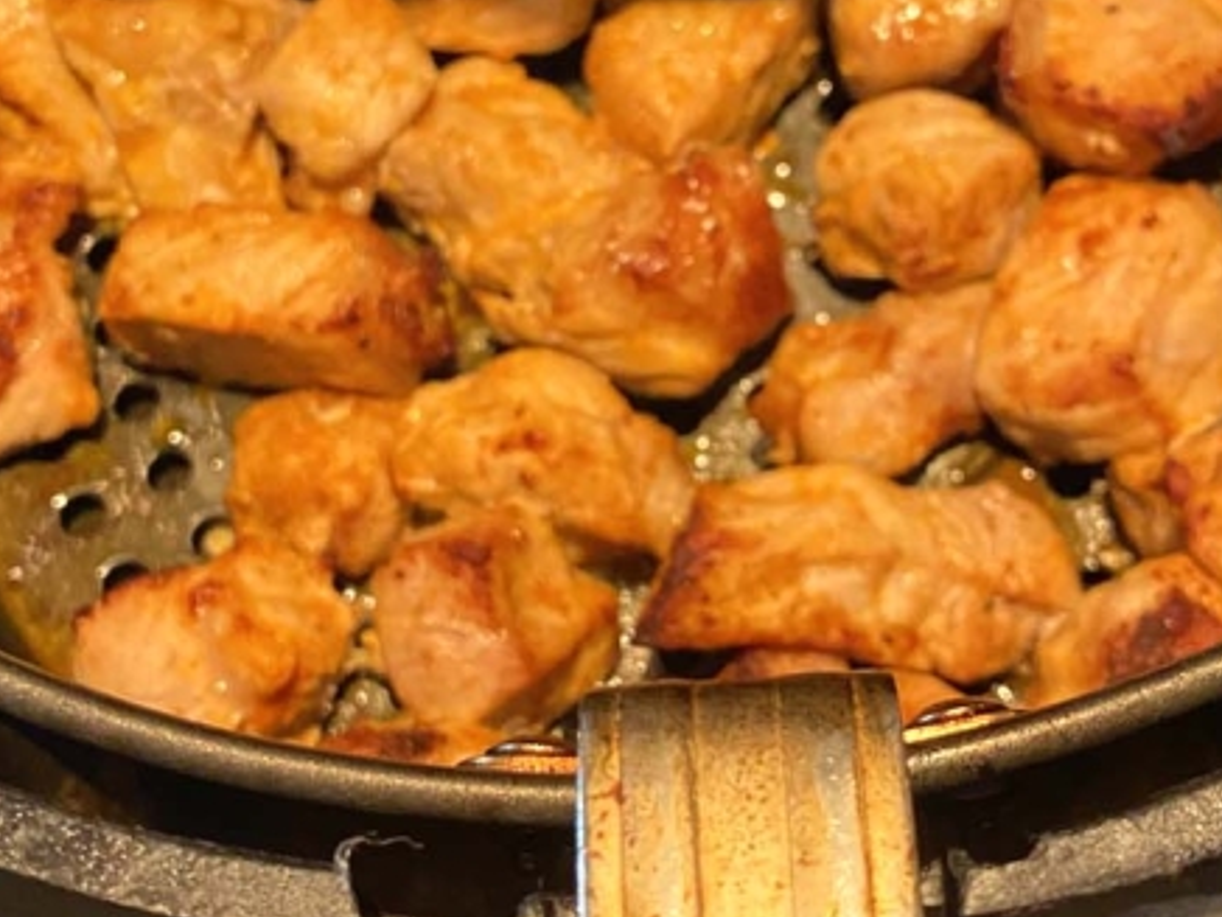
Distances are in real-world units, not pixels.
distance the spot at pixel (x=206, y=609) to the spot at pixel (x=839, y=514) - 7 cm
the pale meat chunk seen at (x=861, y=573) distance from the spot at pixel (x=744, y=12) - 8 cm
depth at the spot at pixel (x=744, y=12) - 36 cm
